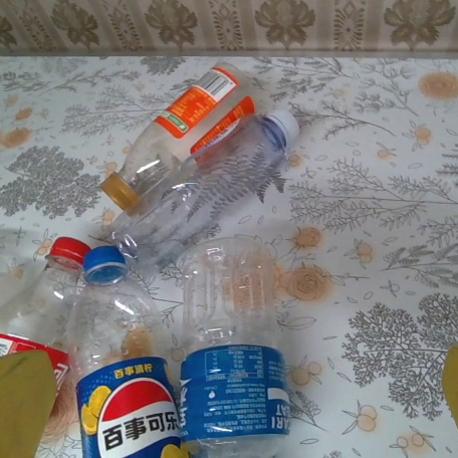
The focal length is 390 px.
Q: Would the blue cap at (x=103, y=264) be close enough for the gripper fingertips to reach if they can move at most 5 inches in a straight line? Answer yes or no.
A: No.
Q: Hey, can you tell whether the gripper is left or right of the red cap at (x=67, y=247) in this picture?
A: Right.
Q: If the gripper moves 3 inches forward, will its fingertips overshoot the red cap at (x=67, y=247)? Answer yes or no.
A: No.
Q: Would you say my fingertips are to the right of the blue-capped bottle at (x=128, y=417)? Answer yes or no.
A: Yes.
Q: Is it true that advancing the gripper 2 inches would make its fingertips undershoot the blue-capped bottle? Answer yes or no.
A: Yes.
Q: Direction in the image for moving the red cap at (x=67, y=247) to the blue-capped bottle? Answer up or down.
A: Down.
